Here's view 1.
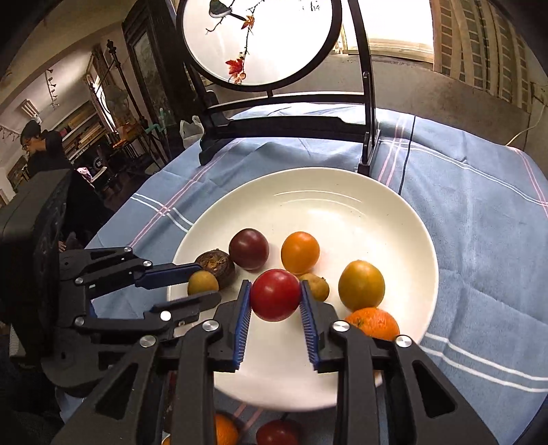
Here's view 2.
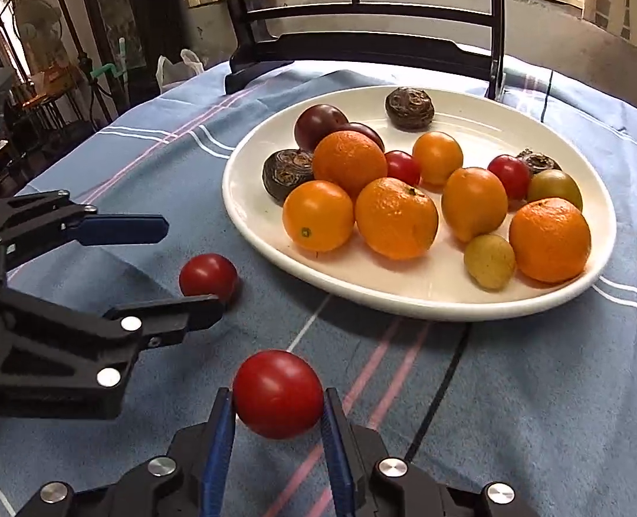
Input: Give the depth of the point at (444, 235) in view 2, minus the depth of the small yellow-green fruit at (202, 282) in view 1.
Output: 47 millimeters.
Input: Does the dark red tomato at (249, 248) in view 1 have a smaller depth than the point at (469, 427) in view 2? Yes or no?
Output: No.
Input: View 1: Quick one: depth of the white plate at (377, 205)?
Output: ~208 millimeters.
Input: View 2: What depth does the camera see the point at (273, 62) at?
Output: ~517 millimeters.
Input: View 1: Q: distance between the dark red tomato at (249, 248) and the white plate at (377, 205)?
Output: ~142 millimeters.
